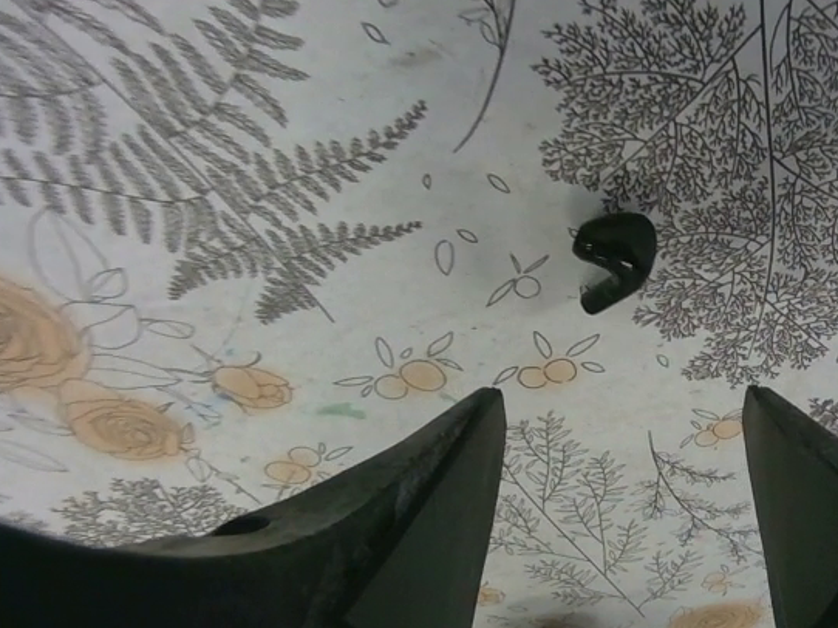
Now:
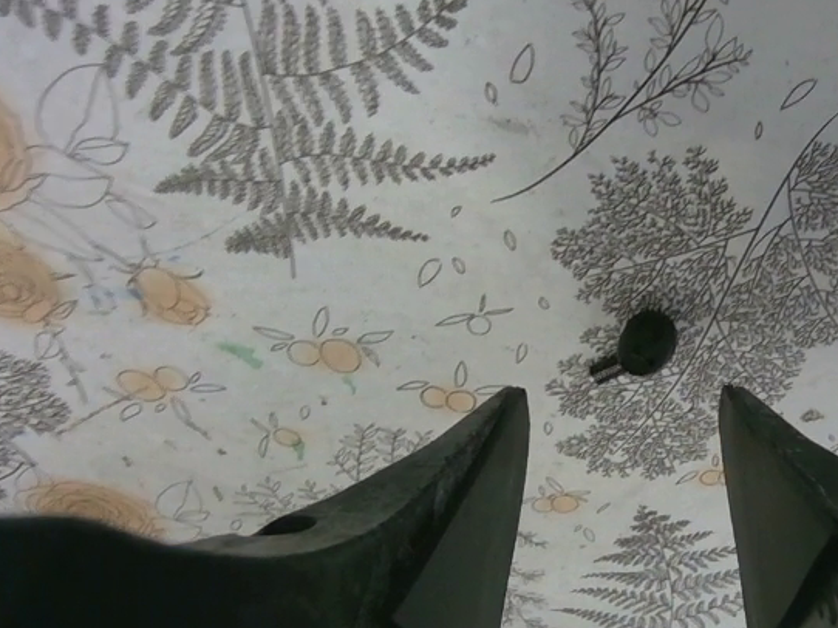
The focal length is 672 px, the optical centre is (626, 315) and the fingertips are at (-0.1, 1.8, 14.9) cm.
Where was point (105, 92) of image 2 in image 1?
[69, 229]
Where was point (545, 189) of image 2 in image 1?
[497, 109]
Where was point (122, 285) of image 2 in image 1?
[210, 394]
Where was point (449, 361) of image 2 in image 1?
[522, 336]
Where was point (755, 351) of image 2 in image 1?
out of view
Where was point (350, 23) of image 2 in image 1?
[198, 39]
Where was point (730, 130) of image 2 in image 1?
out of view
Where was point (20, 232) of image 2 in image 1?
[110, 385]
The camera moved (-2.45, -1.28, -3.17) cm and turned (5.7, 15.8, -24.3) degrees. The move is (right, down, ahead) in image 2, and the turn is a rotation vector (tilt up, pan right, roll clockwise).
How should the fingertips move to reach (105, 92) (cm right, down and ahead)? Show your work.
Same point in image 1: (69, 229)
Lens distortion: small
Corrected for the turn = (69, 229) rotated by (-5.7, -15.8, 24.3) degrees = (-205, -53)
Shift in x = -205 - 105 = -310 px
Pixels from centre = -205 - 626 = -831 px
Depth = (focal length * move right - pixels from centre * move ahead) / shift = (672 * (-2.45) - (-831) * (-3.17)) / (-310) = (-1646.4 - 2634.27) / (-310) = -4280.67 / (-310) = 13.8 cm
Right of the camera ≈ -10.9 cm
Down from the camera ≈ -4.7 cm
From the fingertips = (right, down, depth) - fingertips = (-10.9, -4.7, 13.8) - (-0.1, 1.8, 14.9) = (-10.8, -6.5, -1.1) cm
Between the fingers? no
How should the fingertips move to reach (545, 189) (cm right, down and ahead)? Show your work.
Same point in image 1: (497, 109)
Lens distortion: small
Corrected for the turn = (497, 109) rotated by (-5.7, -15.8, 24.3) degrees = (393, 90)
Shift in x = 393 - 545 = -152 px
Pixels from centre = 393 - 626 = -233 px
Depth = (focal length * move right - pixels from centre * move ahead) / shift = (672 * (-2.45) - (-233) * (-3.17)) / (-152) = (-1646.4 - 738.61) / (-152) = -2385.01 / (-152) = 15.7 cm
Right of the camera = (x - centre x) * depth / focal length = (545 - 626) * 15.7 / 672 = -1.9 cm
Down from the camera = (y - centre y) * depth / focal length = (189 - 315) * 15.7 / 672 = -2.9 cm
From the fingertips = (right, down, depth) - fingertips = (-1.9, -2.9, 15.7) - (-0.1, 1.8, 14.9) = (-1.8, -4.7, 0.8) cm
Between the fingers? no
